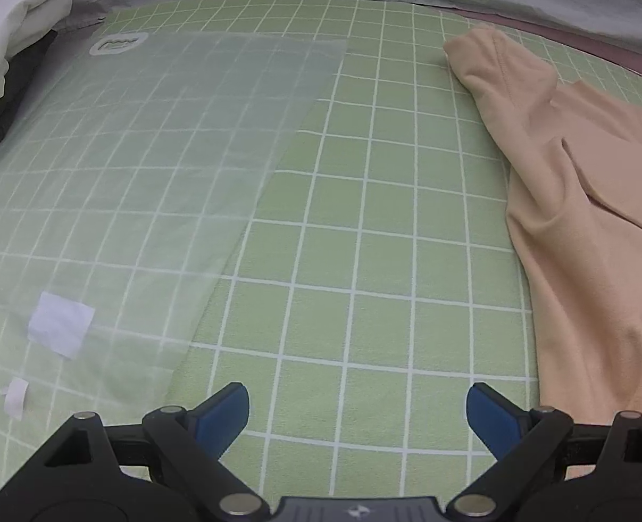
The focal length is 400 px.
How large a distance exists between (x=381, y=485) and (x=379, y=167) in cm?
22.6

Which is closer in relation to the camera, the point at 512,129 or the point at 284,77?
the point at 512,129

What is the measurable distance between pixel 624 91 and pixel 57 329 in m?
0.698

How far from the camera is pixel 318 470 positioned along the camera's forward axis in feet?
0.638

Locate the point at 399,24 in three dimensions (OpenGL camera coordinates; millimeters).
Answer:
(93, 306, -438)

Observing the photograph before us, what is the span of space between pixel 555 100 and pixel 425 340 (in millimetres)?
329

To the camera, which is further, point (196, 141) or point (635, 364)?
point (196, 141)

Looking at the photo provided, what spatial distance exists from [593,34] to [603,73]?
7.0 cm

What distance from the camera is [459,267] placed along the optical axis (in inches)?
10.10

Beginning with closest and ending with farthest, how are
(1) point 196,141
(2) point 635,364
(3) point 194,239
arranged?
(2) point 635,364, (3) point 194,239, (1) point 196,141

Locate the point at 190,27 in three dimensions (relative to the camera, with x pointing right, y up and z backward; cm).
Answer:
(-17.9, 31.3, -44.5)

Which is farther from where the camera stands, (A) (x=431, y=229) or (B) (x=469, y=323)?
(A) (x=431, y=229)

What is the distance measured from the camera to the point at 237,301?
246 mm

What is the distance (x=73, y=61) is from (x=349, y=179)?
1.505 feet

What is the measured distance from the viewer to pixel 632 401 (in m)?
0.192

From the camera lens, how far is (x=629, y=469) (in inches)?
2.05

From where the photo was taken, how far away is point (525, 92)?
0.306 metres

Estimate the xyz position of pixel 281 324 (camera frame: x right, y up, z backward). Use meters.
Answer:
(-0.024, -0.038, -0.238)

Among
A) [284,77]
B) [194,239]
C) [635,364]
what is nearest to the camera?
[635,364]

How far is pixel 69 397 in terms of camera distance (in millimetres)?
212

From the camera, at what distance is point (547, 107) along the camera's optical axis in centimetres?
33.0

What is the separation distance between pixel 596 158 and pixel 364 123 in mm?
231

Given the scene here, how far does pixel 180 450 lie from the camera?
0.075 m
